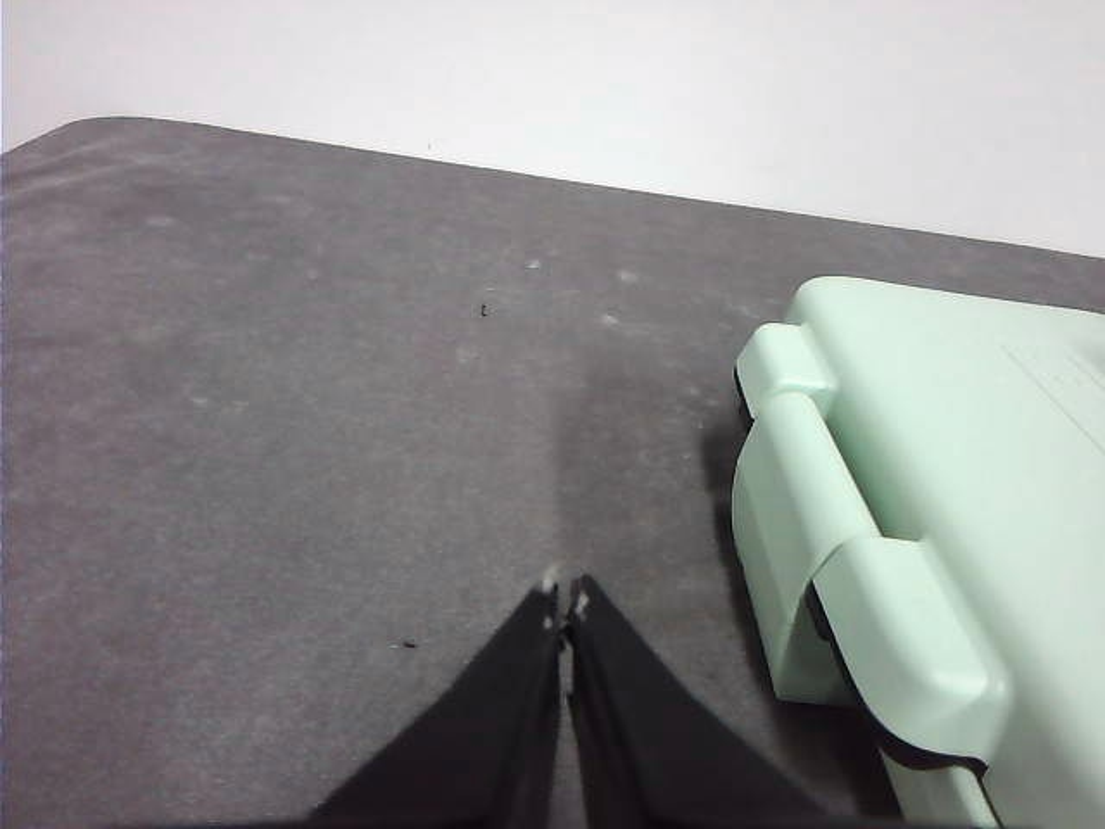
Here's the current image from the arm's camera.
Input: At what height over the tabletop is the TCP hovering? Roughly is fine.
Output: 114 millimeters
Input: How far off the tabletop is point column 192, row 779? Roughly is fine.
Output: 0 millimeters
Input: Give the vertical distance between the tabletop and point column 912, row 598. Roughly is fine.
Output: 78 millimeters
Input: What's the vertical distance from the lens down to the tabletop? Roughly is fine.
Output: 206 millimeters
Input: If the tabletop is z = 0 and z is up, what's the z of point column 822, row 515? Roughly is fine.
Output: 70 millimeters
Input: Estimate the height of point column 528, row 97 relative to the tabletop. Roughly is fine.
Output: 62 millimeters
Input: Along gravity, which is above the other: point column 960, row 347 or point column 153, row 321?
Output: point column 960, row 347
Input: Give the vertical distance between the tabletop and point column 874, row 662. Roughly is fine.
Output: 68 millimeters
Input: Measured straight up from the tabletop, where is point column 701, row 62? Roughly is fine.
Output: 108 millimeters
